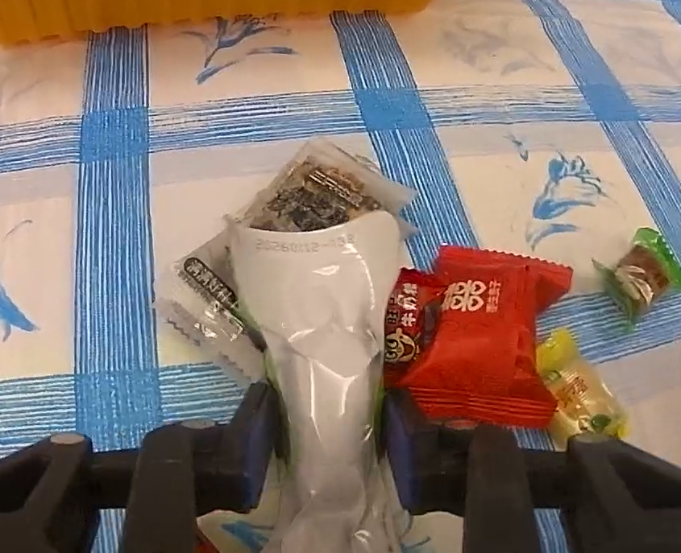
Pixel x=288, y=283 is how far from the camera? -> Approximately 146 mm
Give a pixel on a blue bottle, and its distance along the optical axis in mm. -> Not in the image
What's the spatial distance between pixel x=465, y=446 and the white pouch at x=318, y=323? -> Approximately 51 mm
